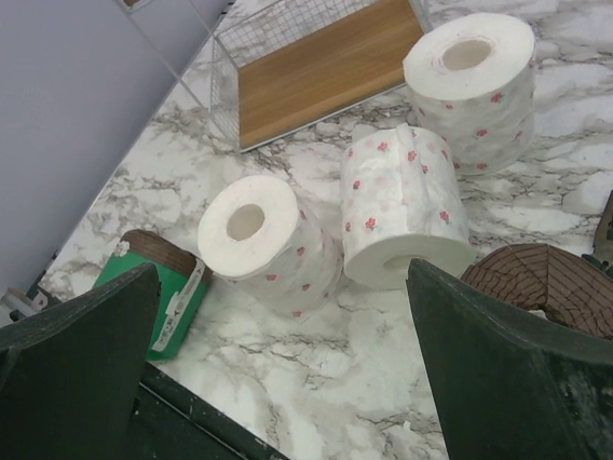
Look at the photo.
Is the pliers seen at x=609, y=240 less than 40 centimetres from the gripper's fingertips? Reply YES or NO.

YES

